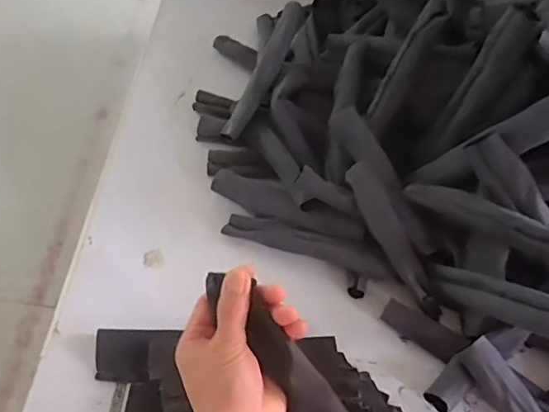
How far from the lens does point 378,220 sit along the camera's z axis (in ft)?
1.97

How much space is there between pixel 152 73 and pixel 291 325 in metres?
0.53

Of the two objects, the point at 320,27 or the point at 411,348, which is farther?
the point at 320,27

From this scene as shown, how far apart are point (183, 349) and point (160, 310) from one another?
0.577 feet

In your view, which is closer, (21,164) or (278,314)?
(278,314)

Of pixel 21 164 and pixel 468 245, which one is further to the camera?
pixel 21 164

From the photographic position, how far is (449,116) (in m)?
0.63

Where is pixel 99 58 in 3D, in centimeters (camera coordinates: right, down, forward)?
(-63.5, -52.4, 196.6)

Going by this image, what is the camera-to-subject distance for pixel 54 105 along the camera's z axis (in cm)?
181.9

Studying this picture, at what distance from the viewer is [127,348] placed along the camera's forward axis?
0.53m

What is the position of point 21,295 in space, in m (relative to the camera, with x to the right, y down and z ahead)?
(-0.682, 0.240, 1.379)

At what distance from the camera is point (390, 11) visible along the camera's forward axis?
74.7cm

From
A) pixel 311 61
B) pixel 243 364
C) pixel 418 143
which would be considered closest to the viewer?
pixel 243 364

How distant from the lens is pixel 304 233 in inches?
24.58

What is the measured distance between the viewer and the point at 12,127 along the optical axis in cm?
175.4

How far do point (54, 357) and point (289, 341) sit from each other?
0.29 meters

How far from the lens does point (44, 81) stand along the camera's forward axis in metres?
1.81

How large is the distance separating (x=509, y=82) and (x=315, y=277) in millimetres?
275

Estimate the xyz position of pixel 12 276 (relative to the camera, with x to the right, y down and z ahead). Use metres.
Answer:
(-0.753, 0.202, 1.479)

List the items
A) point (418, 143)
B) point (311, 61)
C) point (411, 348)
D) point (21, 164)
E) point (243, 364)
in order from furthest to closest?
1. point (21, 164)
2. point (311, 61)
3. point (418, 143)
4. point (411, 348)
5. point (243, 364)

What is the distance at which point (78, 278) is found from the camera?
589 mm

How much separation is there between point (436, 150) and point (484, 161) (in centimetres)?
8.9

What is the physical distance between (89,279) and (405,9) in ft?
1.68
